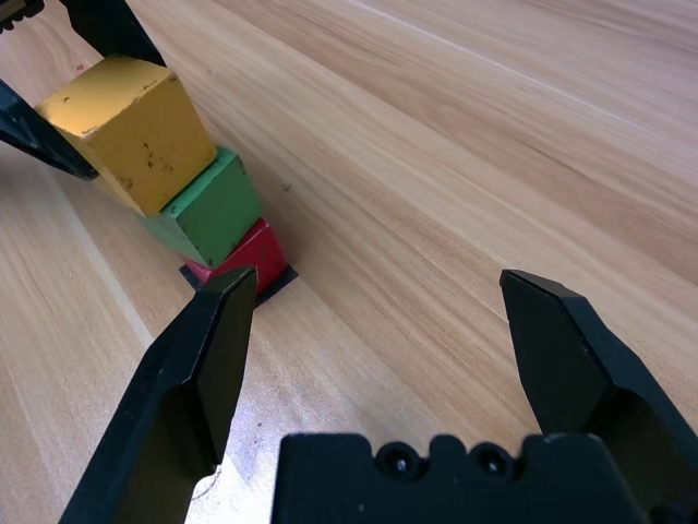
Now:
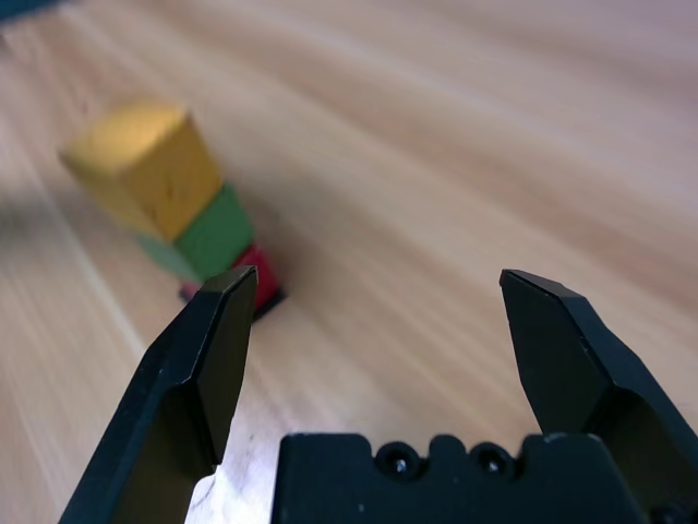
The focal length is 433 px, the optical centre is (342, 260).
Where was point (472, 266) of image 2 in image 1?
[494, 247]
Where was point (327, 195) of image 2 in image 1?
[338, 166]
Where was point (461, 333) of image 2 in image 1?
[481, 318]
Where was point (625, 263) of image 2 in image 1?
[658, 247]
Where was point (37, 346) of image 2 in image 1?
[33, 322]
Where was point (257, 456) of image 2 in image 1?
[265, 446]
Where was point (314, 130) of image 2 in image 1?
[324, 94]
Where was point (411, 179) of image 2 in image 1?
[428, 150]
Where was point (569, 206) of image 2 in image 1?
[599, 184]
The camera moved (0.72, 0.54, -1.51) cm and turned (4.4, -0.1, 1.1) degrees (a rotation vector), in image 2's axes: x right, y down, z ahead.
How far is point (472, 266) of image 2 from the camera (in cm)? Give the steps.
Match in image 1: (494, 247)
Lens distortion: small
With the camera's turn undone = (494, 247) rotated by (-4.4, 0.1, -1.1) degrees = (495, 277)
Shift in x = 495 - 472 = 23 px
Pixels from centre = 495 - 342 = 153 px
Depth = (focal length · move right - pixels from centre · move ahead) / shift = (433 · 0.72 - 153 · (-1.51)) / 23 = (311.76 - (-231.03)) / 23 = 542.79 / 23 = 23.6 cm
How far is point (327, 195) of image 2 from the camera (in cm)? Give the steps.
Match in image 1: (338, 166)
Lens distortion: small
With the camera's turn undone = (338, 166) rotated by (-4.4, 0.1, -1.1) degrees = (337, 200)
Shift in x = 337 - 327 = 10 px
Pixels from centre = 337 - 342 = -5 px
Depth = (focal length · move right - pixels from centre · move ahead) / shift = (433 · 0.72 - (-5) · (-1.51)) / 10 = (311.76 - 7.55) / 10 = 304.21 / 10 = 30.4 cm
